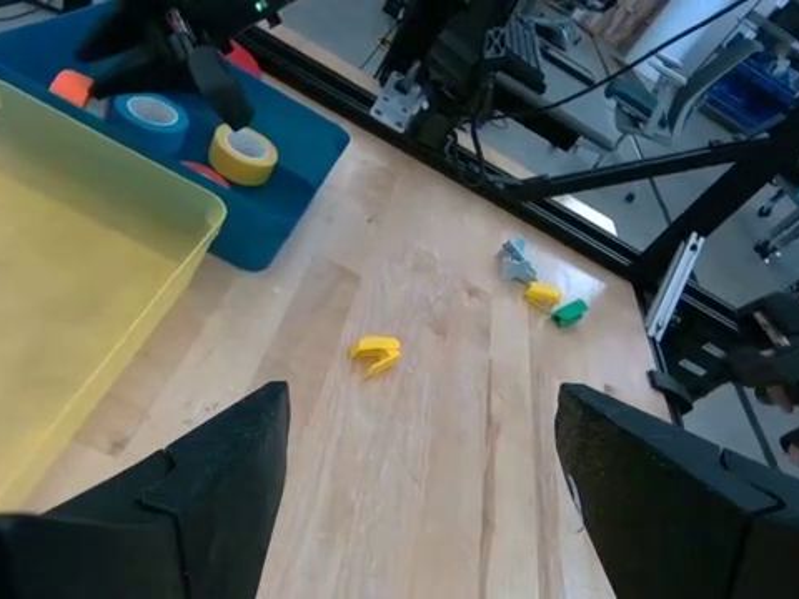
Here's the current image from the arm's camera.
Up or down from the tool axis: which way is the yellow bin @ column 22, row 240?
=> Move the gripper down.
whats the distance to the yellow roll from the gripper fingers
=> Around 0.431 meters to the yellow roll.
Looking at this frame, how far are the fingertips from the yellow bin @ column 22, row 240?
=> Around 0.353 meters to the yellow bin.
